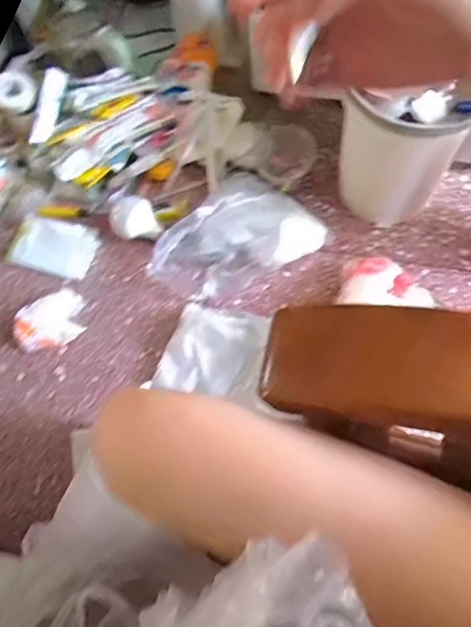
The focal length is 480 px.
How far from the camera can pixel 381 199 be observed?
111.3 centimetres

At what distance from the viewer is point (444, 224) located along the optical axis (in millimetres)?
1089

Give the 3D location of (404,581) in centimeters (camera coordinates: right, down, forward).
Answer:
(12.1, 19.2, 34.2)

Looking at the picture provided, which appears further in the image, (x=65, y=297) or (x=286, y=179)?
(x=286, y=179)

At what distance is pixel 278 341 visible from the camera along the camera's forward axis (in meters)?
0.390

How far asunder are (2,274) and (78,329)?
0.770ft

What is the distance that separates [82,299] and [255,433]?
0.749 m

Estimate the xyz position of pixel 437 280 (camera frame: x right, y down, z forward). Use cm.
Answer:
(42.1, -6.8, 101.3)

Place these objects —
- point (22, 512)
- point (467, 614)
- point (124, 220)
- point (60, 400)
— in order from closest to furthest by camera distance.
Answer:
point (467, 614), point (22, 512), point (60, 400), point (124, 220)

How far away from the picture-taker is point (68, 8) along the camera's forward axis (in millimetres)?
1192

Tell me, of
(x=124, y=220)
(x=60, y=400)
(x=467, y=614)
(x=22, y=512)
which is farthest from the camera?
(x=124, y=220)

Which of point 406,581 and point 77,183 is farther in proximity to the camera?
point 77,183

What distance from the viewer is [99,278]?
3.487 ft

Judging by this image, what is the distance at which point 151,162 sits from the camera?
1.180 meters

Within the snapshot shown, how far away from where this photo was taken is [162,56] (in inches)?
55.34

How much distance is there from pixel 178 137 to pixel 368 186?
47.4cm

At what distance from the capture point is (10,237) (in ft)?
3.761

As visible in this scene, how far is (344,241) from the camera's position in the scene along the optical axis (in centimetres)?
106.9

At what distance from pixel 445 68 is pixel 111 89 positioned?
1163 mm

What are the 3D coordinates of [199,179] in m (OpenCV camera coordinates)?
(-0.090, -0.331, 1.195)

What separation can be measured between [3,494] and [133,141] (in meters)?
0.821

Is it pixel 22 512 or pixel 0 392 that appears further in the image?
pixel 0 392

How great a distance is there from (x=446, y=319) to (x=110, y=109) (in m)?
1.126
